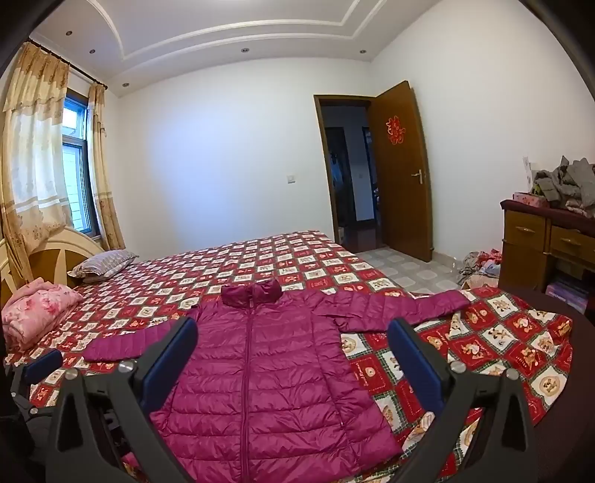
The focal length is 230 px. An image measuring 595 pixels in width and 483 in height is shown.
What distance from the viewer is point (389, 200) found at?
253.7cm

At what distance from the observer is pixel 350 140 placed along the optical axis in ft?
12.186

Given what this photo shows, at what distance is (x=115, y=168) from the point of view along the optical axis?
71.46 inches

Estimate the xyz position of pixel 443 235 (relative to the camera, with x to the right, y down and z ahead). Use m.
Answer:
(1.462, -0.170, 1.844)

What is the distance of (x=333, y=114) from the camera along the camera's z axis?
3.370 metres

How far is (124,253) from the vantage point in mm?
1465

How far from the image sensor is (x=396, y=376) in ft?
0.774

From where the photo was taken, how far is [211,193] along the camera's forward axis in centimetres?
215.0

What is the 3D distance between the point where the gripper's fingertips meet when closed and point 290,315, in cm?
27.8

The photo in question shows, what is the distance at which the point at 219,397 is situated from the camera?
0.223m

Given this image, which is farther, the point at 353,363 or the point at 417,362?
the point at 353,363

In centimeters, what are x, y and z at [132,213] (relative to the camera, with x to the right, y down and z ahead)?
(-166.7, -42.2, 198.0)

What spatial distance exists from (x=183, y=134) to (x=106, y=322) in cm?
210.0

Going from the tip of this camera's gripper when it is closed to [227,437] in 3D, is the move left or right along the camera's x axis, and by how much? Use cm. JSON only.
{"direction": "left", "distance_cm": 6.4}

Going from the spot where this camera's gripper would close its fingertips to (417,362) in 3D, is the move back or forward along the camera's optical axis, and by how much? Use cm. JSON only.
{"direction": "back", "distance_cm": 4.8}

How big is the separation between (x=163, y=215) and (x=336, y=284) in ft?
6.974

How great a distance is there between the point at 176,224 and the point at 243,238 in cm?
71.7

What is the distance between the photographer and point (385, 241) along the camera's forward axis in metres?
2.852

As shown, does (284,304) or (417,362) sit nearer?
(417,362)

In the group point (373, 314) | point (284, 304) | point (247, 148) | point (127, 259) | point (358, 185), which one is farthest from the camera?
point (358, 185)

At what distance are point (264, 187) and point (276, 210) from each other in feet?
0.890

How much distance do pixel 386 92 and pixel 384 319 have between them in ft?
8.499

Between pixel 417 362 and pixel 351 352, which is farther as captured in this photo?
pixel 351 352

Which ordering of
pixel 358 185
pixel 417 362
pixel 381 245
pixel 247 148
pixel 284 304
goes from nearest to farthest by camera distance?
pixel 417 362 < pixel 284 304 < pixel 247 148 < pixel 381 245 < pixel 358 185

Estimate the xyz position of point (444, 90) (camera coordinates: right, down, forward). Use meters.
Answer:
(1.269, -1.341, 1.199)

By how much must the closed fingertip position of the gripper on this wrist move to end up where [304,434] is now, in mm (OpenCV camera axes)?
(13, 142, 45)

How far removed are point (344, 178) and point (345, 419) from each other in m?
4.098
